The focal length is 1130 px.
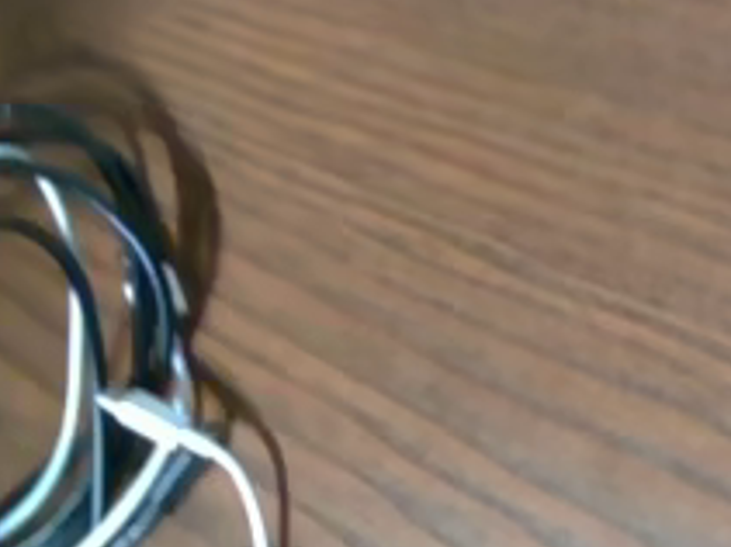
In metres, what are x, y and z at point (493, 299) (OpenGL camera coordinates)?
(0.029, -0.006, -0.262)

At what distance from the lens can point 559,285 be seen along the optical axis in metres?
0.26

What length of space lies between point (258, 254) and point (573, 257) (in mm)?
83

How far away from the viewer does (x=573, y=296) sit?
0.831 feet

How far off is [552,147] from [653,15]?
0.117ft

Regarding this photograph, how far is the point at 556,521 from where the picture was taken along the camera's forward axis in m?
0.24

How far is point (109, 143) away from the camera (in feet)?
1.06

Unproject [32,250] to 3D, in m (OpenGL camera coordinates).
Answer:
(-0.097, 0.006, -0.329)

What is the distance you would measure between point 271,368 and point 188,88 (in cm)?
8.3

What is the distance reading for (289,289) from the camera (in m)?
0.29

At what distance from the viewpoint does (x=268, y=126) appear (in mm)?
299

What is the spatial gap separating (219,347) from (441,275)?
0.06m

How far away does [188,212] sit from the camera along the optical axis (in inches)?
12.02

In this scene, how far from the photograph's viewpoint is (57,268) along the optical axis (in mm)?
323

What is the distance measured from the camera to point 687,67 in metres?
0.25

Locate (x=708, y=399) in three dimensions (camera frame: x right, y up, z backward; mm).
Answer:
(72, -27, -236)
